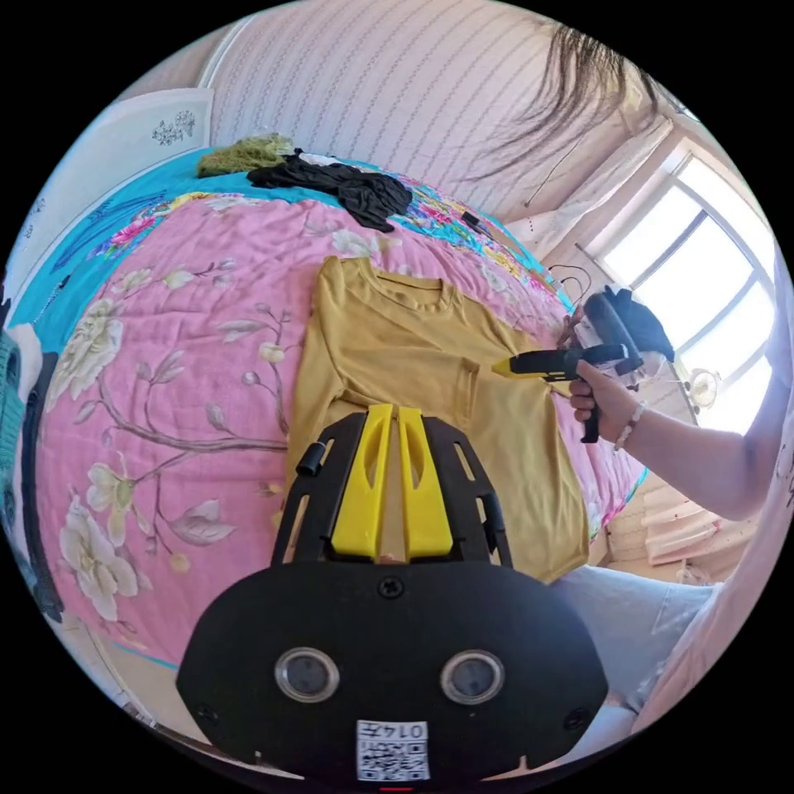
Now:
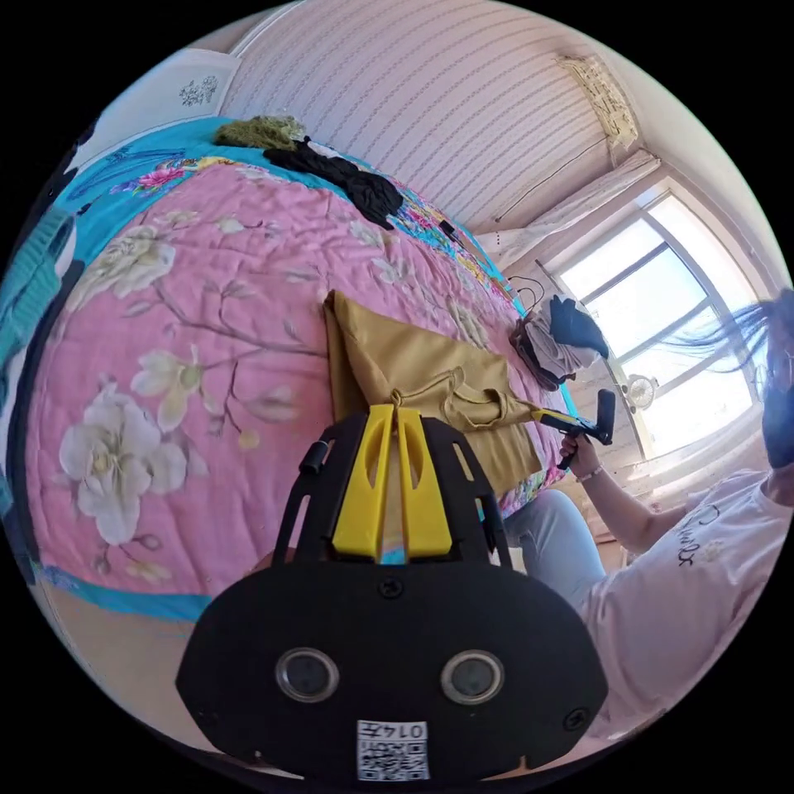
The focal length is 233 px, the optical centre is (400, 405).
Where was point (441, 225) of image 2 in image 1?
[463, 217]
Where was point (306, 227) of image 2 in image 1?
[271, 254]
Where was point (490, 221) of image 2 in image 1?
[519, 206]
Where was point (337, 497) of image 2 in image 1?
on the gripper
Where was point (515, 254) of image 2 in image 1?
[552, 240]
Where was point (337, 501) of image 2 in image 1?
on the gripper
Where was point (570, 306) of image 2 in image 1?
[625, 297]
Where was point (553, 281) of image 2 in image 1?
[598, 266]
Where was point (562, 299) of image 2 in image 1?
[616, 290]
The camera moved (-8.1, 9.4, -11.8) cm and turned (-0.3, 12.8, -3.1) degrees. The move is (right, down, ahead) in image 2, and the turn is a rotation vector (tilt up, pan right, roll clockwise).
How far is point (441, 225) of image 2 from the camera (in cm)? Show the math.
Same point in image 1: (463, 217)
Lens distortion: too large to triangulate
Depth by eye ≈ 117.6 cm
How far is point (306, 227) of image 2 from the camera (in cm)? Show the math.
Same point in image 1: (271, 254)
Lens distortion: too large to triangulate
Depth by eye ≈ 38.1 cm
